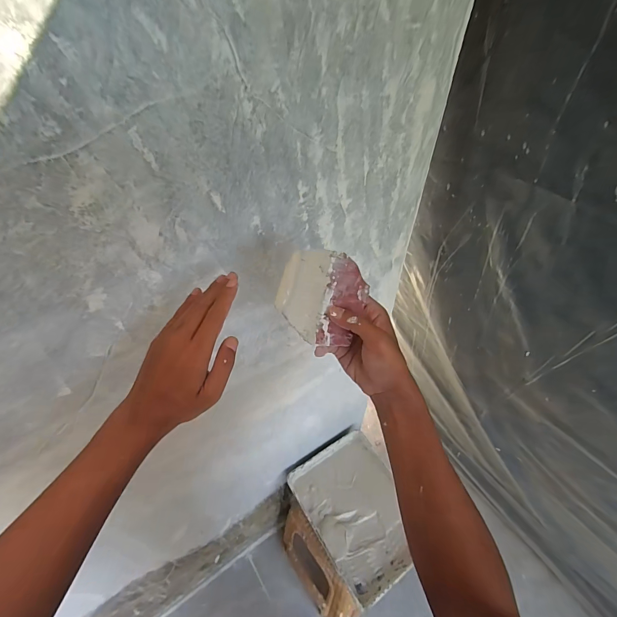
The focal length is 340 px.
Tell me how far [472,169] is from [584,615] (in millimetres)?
1427

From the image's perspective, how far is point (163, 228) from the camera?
357 millimetres

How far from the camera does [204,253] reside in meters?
0.402

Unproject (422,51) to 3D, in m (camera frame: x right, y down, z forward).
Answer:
(0.137, -0.309, 0.405)

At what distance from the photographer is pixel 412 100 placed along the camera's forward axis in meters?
0.439

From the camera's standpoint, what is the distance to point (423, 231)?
29.47 inches

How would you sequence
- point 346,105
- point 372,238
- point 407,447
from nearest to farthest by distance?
point 407,447, point 346,105, point 372,238

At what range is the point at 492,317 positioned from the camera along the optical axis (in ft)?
2.487

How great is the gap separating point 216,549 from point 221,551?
0.063 metres

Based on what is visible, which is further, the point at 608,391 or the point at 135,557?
the point at 135,557

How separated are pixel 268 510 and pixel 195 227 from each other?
1.048m

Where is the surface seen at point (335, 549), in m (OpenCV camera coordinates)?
(0.068, 0.612, 0.847)

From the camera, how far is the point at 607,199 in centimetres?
45.3

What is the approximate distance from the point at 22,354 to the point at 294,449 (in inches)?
28.02

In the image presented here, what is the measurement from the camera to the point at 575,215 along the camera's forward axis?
496 mm

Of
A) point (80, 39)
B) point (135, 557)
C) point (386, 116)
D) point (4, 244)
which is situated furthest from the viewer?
point (135, 557)

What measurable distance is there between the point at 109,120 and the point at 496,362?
0.881m

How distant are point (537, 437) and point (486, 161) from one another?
0.702 meters

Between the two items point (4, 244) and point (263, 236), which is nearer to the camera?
point (4, 244)

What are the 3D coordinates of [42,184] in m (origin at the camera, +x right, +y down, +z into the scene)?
(-0.218, -0.102, 0.278)

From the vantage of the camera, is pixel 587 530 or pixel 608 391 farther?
pixel 587 530

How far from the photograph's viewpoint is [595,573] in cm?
94.1

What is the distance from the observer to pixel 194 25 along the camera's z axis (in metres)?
0.274
